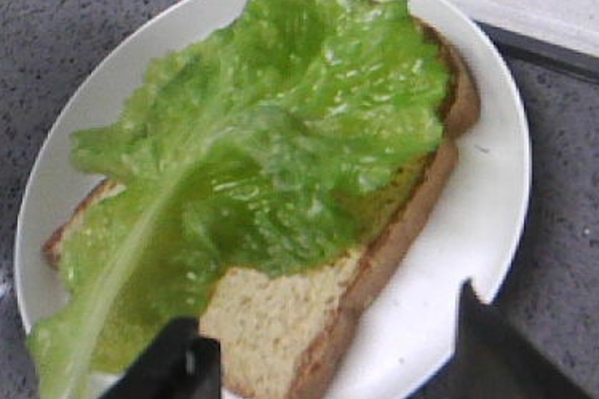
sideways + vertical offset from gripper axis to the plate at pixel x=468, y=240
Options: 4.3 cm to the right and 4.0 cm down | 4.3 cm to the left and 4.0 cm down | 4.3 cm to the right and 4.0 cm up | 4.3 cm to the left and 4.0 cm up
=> 4.3 cm to the right and 4.0 cm down
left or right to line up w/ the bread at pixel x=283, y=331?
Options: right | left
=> left
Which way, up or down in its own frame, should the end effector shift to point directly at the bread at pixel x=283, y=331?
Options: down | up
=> down
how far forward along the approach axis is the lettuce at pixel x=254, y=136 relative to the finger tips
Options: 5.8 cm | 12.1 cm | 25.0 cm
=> 12.1 cm
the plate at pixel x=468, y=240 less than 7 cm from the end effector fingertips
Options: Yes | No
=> No
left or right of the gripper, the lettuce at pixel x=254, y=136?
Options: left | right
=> left
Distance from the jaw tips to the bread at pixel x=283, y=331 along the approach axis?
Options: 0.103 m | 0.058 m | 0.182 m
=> 0.103 m
